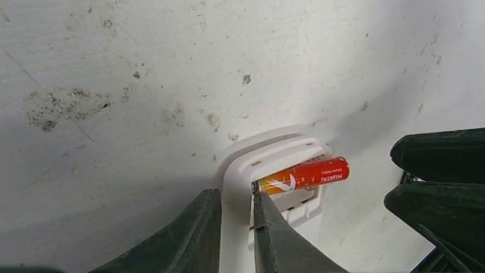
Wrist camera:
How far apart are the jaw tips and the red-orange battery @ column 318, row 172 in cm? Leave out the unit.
3.8

